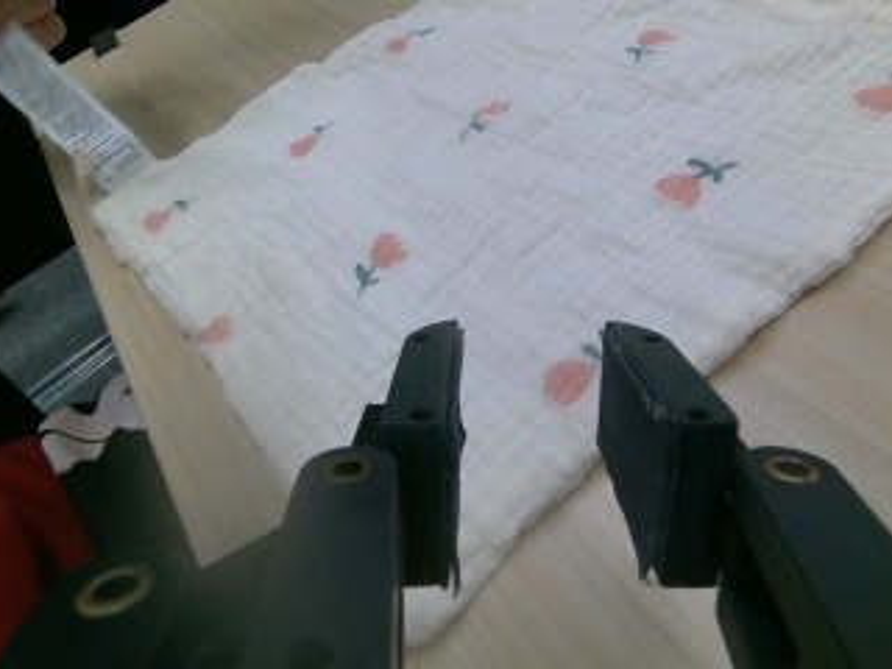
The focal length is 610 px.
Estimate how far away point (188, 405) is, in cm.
21.1
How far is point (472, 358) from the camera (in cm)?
18.9
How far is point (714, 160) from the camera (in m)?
0.210
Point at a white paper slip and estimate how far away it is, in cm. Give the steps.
Position in the image: (12, 62)
Opposite edges: (41, 128), (79, 87)
Size in the image = sqrt((79 - 41)^2 + (128 - 87)^2) = 56 px
Real size: about 2.9 cm
Distance from the camera = focal length * real size / size in the image = 610 * 2.9 / 56 = 31.6 cm
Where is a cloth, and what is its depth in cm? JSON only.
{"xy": [542, 168], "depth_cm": 23.2}
